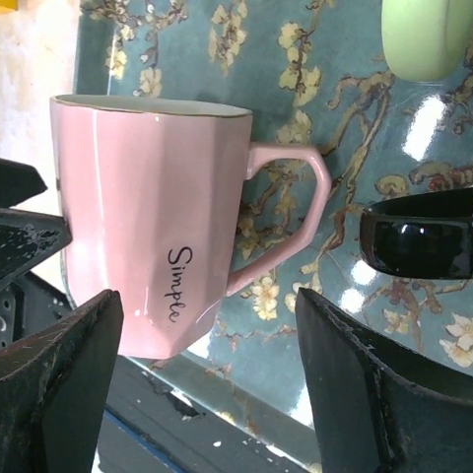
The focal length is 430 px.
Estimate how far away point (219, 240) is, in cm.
17.4
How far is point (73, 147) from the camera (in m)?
0.154
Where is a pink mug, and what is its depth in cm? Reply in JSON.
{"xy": [157, 157], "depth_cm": 14.8}
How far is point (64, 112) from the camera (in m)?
0.153
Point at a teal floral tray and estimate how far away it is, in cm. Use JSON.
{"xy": [279, 58], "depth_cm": 19.2}
